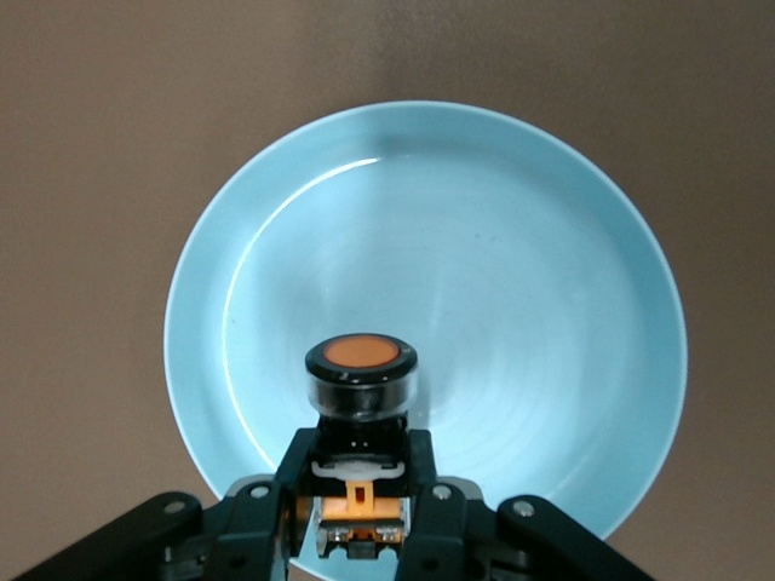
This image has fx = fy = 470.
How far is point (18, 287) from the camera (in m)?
0.200
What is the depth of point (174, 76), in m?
0.177
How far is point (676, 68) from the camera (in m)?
0.158
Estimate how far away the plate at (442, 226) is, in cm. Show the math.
Actual span ≈ 17.7 cm
Opposite edges: (173, 282), (684, 337)
Span in pixels = √((684 - 173)² + (337 - 282)²) = 514 px
Distance from the camera = focal length × actual span / span in pixels = 470 × 17.7 / 514 = 16.2 cm
